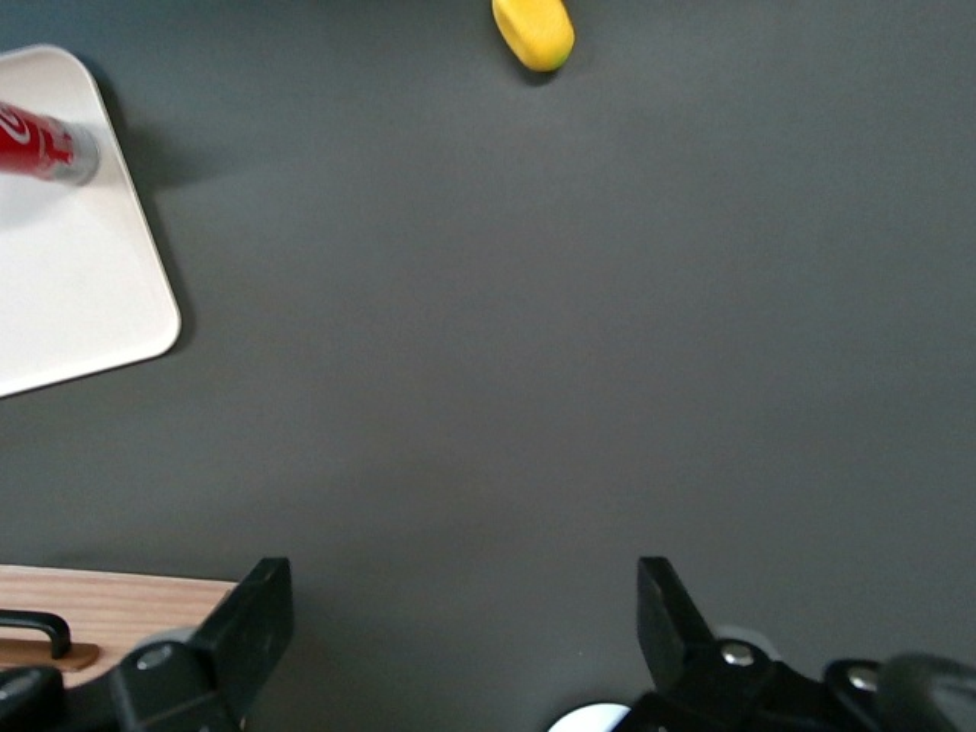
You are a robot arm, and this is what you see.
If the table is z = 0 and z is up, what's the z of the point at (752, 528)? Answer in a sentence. It's 0.0 cm up.
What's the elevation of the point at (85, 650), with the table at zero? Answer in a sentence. Its height is 12.2 cm.
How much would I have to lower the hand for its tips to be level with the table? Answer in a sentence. The tips are 40.0 cm up.
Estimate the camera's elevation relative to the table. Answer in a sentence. It's 54.3 cm up.
